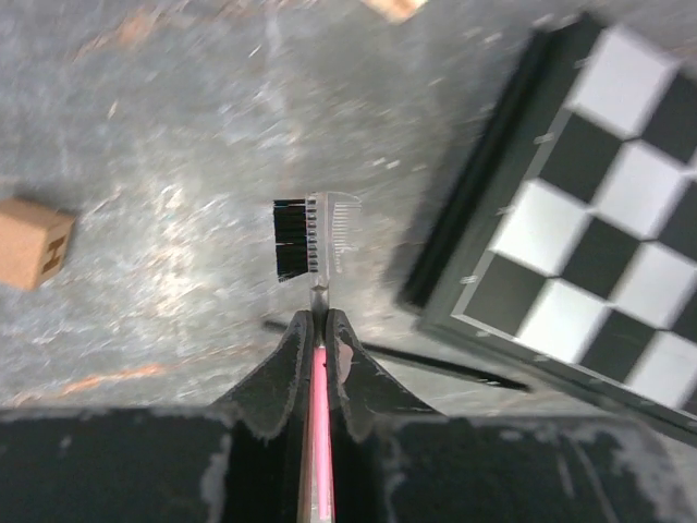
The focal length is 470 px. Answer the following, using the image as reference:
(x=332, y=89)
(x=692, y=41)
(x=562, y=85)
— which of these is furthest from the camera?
(x=692, y=41)

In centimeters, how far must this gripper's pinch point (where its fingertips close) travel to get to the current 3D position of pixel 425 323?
8.8

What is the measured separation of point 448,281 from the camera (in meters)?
0.222

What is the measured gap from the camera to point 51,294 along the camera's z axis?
22.9cm

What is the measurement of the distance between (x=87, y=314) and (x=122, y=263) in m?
0.033

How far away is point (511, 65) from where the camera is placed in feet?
0.781

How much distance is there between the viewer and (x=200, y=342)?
0.813 feet

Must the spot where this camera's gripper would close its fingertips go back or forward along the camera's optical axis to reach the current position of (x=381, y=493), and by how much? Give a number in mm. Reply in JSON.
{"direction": "back", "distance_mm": 115}

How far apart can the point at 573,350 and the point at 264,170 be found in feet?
0.589

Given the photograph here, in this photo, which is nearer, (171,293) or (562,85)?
(562,85)

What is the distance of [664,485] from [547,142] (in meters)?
0.204

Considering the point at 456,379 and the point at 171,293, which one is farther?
the point at 456,379

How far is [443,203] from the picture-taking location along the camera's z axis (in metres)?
0.250

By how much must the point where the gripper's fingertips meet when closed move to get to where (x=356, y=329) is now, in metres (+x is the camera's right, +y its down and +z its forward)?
(0.013, 0.018, 0.111)

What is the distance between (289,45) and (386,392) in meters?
0.187

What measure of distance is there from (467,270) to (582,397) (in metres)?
0.099

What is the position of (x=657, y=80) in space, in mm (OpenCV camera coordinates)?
(136, -80, 213)

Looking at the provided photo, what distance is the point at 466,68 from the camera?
0.235 metres

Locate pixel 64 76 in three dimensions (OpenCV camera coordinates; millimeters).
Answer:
(-129, -84, 206)

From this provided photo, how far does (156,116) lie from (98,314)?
10.5 centimetres

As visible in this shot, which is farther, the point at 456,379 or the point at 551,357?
the point at 456,379

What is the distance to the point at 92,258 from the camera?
22.8 cm

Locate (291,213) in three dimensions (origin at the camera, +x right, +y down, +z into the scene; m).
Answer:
(-0.016, -0.013, 0.131)

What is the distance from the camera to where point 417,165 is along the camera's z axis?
0.243m

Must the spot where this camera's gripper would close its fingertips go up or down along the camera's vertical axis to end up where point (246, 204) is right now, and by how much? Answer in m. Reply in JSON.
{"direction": "up", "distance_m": 0.048}

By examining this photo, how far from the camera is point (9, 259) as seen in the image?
0.194 m

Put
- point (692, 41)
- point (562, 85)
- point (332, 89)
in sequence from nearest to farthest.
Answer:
1. point (562, 85)
2. point (332, 89)
3. point (692, 41)
